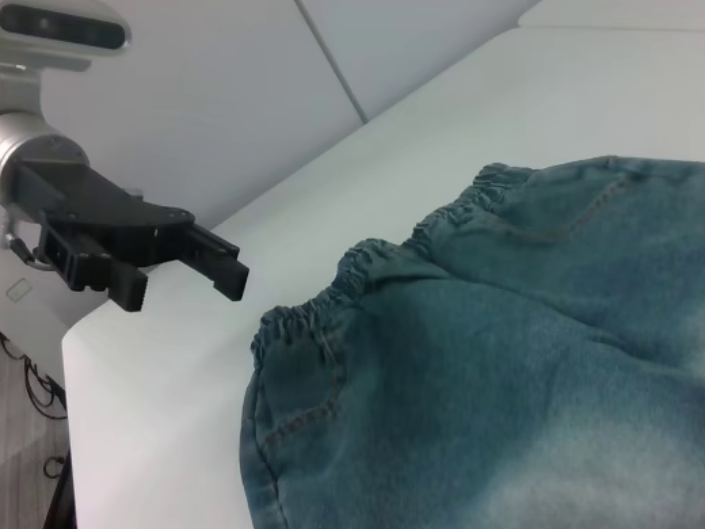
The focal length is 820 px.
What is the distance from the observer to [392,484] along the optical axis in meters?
0.424

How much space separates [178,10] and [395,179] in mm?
268

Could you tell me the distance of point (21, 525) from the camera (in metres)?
2.185

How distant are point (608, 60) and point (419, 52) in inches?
9.67

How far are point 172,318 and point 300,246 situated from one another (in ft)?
0.439

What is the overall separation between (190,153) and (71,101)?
126 mm

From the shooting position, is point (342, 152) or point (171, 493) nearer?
point (171, 493)

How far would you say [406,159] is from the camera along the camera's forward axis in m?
0.767

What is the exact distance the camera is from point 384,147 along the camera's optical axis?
824mm

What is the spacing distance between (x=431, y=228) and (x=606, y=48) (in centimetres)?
28.0

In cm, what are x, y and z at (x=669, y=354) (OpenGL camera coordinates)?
(15.2, -4.3, -39.6)

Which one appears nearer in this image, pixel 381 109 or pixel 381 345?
pixel 381 345

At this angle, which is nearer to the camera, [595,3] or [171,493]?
[171,493]

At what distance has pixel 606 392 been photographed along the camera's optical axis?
1.279 feet

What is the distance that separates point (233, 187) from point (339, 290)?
326 millimetres

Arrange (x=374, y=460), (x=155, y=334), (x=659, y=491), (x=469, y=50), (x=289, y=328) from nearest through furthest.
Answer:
(x=659, y=491) → (x=374, y=460) → (x=289, y=328) → (x=155, y=334) → (x=469, y=50)

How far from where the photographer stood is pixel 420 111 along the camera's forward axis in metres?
0.849

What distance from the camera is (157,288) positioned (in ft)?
2.717

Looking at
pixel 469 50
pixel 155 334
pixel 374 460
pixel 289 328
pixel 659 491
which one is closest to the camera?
pixel 659 491

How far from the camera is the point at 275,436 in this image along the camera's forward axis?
0.505 metres

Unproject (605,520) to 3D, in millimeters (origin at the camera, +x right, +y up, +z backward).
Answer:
(104, -105, -342)

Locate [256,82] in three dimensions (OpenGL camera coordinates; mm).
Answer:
(-98, 188, -844)

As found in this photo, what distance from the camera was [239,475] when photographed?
19.56 inches
